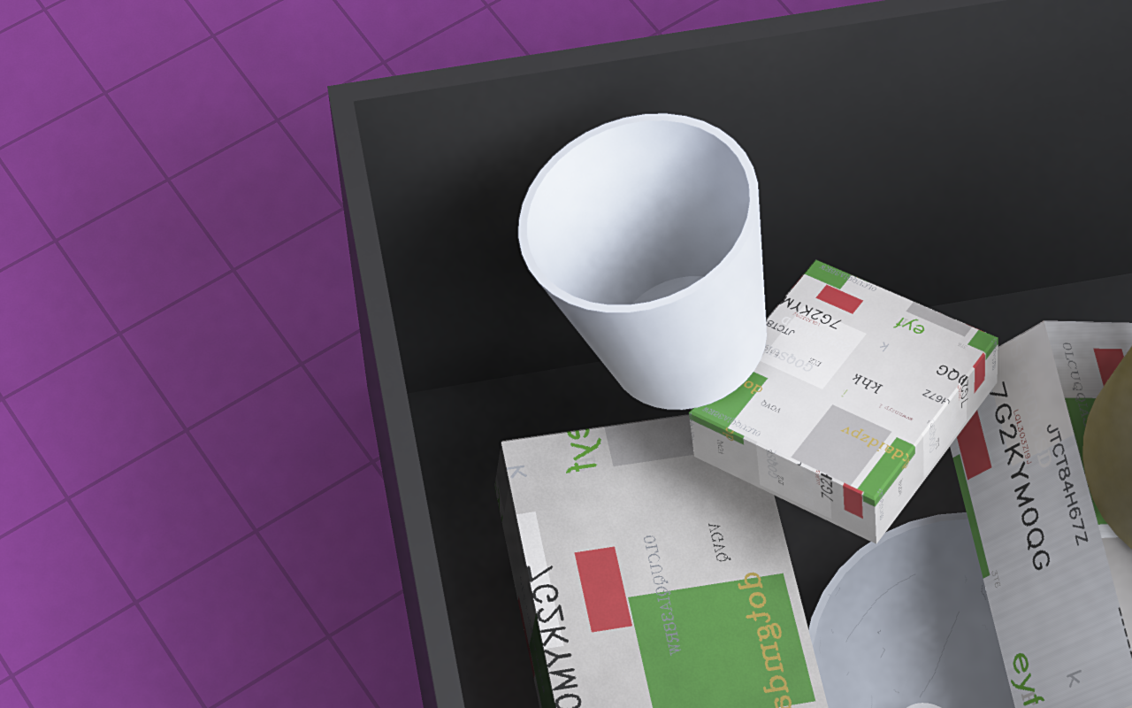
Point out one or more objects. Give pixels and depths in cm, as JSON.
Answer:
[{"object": "cup", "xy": [650, 244], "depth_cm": 95.0}]

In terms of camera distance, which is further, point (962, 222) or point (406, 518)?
point (962, 222)

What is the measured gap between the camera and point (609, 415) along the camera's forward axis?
43.29 inches

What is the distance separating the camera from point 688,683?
37.69 inches

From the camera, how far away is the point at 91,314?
112.7 centimetres

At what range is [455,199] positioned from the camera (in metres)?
0.982

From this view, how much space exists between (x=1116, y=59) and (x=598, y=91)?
0.203 m

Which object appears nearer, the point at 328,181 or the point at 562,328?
the point at 562,328

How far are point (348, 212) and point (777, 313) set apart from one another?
16.6 centimetres

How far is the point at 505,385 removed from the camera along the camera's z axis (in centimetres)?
110.7

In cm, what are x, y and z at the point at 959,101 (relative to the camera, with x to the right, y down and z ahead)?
(14.9, -9.6, 98.9)

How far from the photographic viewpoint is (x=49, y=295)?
1.132 m

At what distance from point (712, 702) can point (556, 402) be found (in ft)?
0.628

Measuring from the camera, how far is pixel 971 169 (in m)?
1.034

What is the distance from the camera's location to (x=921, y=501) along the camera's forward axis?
42.52 inches

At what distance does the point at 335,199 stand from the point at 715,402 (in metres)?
0.284

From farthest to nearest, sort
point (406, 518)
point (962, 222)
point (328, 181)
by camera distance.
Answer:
point (328, 181) > point (962, 222) > point (406, 518)

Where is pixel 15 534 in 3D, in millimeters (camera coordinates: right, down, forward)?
(-227, 74, 1075)
